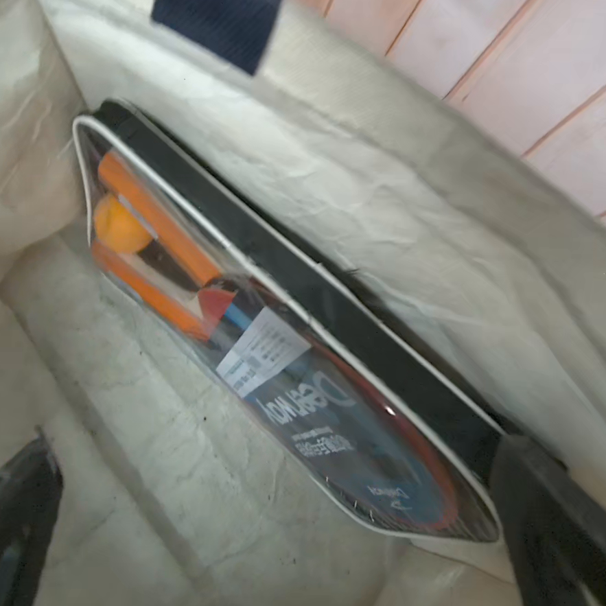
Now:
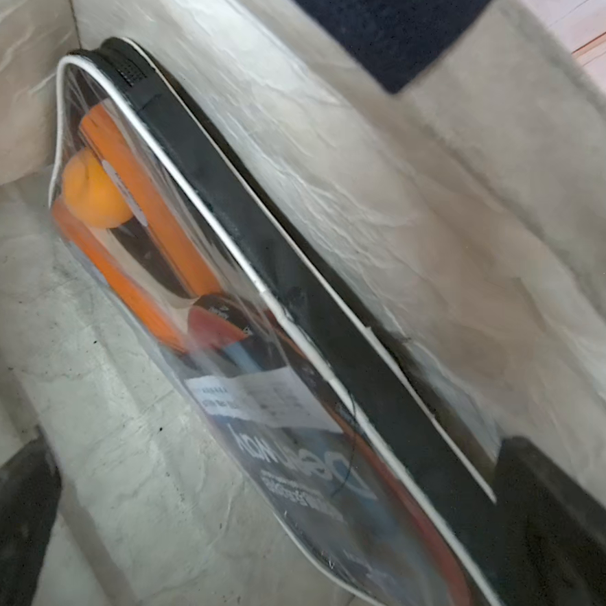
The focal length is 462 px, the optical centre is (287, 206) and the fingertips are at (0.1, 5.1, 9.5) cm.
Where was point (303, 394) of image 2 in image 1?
[281, 327]
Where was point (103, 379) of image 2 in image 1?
[151, 383]
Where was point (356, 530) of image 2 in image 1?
[362, 452]
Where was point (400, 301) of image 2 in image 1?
[339, 239]
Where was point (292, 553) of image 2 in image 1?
[338, 516]
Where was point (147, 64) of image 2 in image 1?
[130, 111]
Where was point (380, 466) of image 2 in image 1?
[345, 368]
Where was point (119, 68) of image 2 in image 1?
[110, 116]
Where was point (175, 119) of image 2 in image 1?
[151, 141]
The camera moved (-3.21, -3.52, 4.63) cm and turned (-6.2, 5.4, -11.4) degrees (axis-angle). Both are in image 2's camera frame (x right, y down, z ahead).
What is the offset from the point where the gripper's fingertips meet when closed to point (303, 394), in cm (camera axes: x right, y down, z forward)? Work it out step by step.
Same point in image 1: (281, 327)
Lens distortion: small
Without the rotation = (281, 327) rotated by (6.2, -5.4, 11.4) degrees = (219, 268)
Parallax in y = 268 − 394 = -126 px
Pixels from centre = 268 − 206 = 62 px
Depth = (focal length × move down − pixels from centre × move ahead) / parallax = (462 × (-3.52) − 62 × 4.63) / (-126) = (-1626.24 − 287.06) / (-126) = -1913.3 / (-126) = 15.2 cm
Right of the camera ≈ 0.5 cm
Down from the camera ≈ 5.8 cm
From the fingertips = (right, down, depth) − fingertips = (0.5, 5.8, 15.2) − (0.1, 5.1, 9.5) = (0.4, 0.7, 5.7) cm
Would the fingertips close on that exact spot? no
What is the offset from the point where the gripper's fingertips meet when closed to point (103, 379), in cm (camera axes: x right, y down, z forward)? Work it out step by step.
Same point in image 1: (151, 383)
Lens distortion: small
Without the rotation = (151, 383) rotated by (6.2, -5.4, 11.4) degrees = (80, 299)
Parallax in y = 299 − 379 = -80 px
Pixels from centre = 299 − 206 = 93 px
Depth = (focal length × move down − pixels from centre × move ahead) / parallax = (462 × (-3.52) − 93 × 4.63) / (-80) = (-1626.24 − 430.59) / (-80) = -2056.83 / (-80) = 25.7 cm
Right of the camera ≈ -10.3 cm
Down from the camera ≈ 9.1 cm
From the fingertips = (right, down, depth) − fingertips = (-10.3, 9.1, 25.7) − (0.1, 5.1, 9.5) = (-10.4, 4.0, 16.2) cm
Would the fingertips close on that exact spot? no
